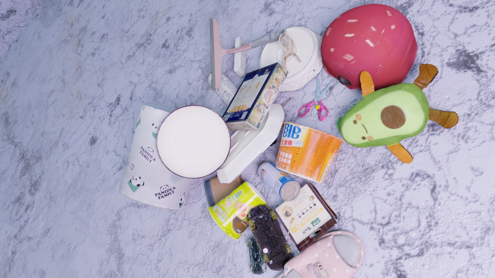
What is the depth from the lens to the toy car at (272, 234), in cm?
84.8
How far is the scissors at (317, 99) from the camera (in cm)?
94.8
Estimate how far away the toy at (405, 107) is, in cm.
78.4
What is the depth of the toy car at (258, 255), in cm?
87.4
